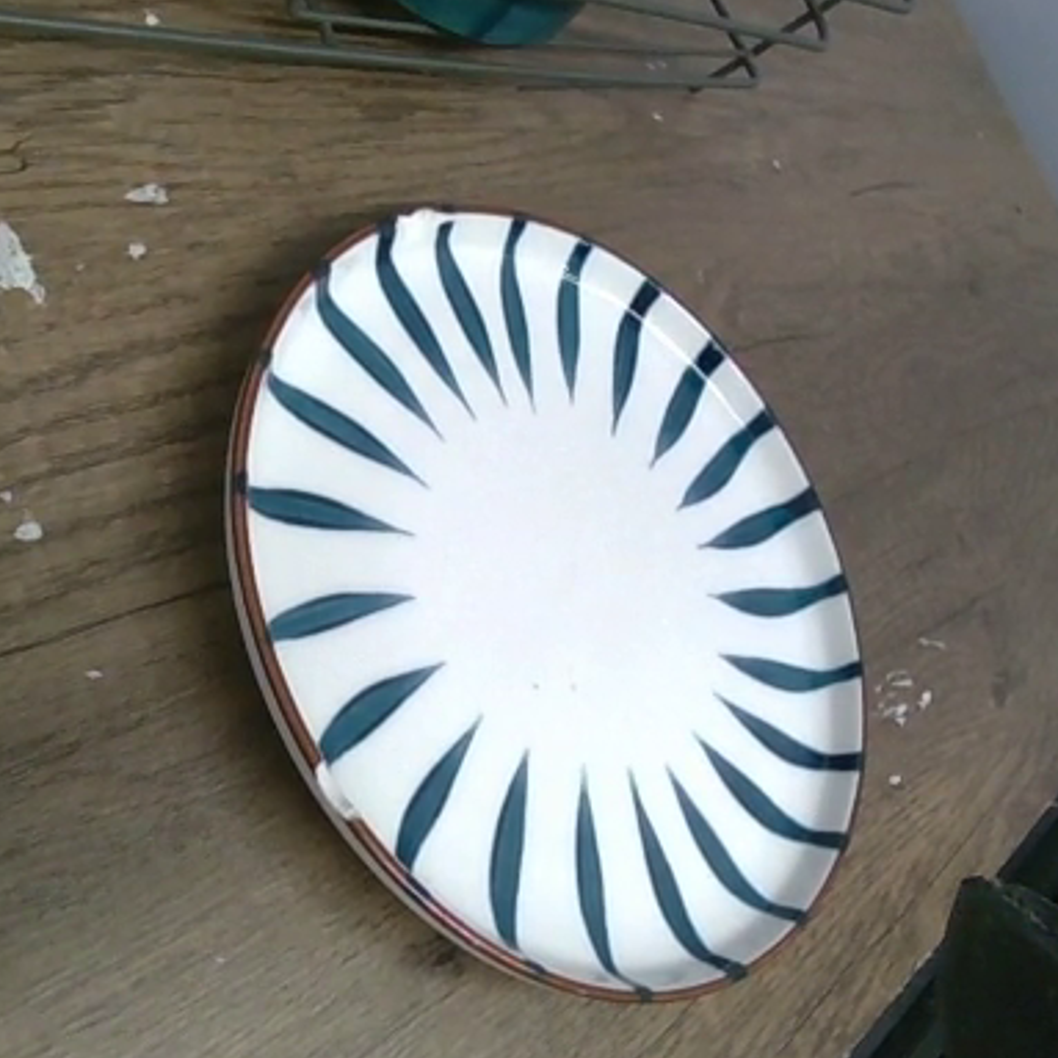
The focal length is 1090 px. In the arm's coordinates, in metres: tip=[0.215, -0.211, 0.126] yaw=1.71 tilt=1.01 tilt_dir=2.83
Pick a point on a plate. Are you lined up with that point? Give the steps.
Plate: at (540, 578)
Spot straight below the gripper: (48, 1005)
Error right in the image ≈ 0.105 m
Error up in the image ≈ 0.101 m
Image right, in the arm's axes = (cos(yaw), sin(yaw)) = (cos(1.71), sin(1.71)) = (-0.139, 0.990)
Image up, in the arm's axes = (-sin(yaw), cos(yaw)) = (-0.990, -0.139)
Move = error right × image right + error up × image up = 0.105 × (-0.139, 0.990) + 0.101 × (-0.990, -0.139) = (-0.115, 0.090) m
Target = tip + move = (0.215, -0.211) + (-0.115, 0.090) = (0.100, -0.121) m
Length of the move = √((-0.115)² + 0.090²) = 0.146 m
Lined up (within 0.02 m)? 0.146 ≥ 0.02, so no
